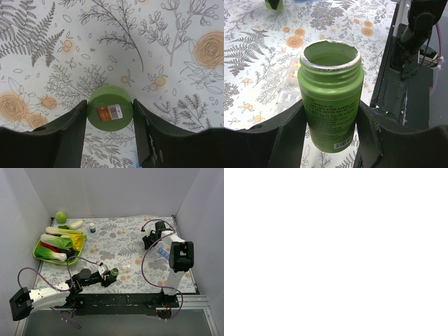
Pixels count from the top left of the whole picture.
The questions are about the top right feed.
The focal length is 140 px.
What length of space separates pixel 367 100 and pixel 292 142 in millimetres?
236

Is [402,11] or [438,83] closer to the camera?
[438,83]

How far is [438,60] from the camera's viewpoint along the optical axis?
15.33 inches

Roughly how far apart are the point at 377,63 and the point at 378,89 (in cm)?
7.9

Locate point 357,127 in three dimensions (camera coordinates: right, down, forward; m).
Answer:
(0.023, 0.040, 0.129)

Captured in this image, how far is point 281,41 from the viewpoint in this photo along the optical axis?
1.194 ft

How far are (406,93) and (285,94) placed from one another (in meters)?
0.272

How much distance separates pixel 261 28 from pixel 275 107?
242mm

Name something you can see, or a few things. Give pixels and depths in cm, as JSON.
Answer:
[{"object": "uncapped green bottle", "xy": [330, 87], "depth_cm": 8.5}]

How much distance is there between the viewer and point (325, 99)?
0.088 m

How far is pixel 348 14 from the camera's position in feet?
1.496

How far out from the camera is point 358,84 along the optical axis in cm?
9.1

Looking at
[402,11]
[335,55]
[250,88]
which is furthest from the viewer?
[402,11]

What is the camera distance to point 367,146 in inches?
3.74

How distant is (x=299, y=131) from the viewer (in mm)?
108

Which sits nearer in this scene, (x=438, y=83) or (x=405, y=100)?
(x=405, y=100)

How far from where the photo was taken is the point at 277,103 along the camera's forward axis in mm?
278

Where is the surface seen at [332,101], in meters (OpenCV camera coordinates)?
(-0.001, 0.011, 0.089)
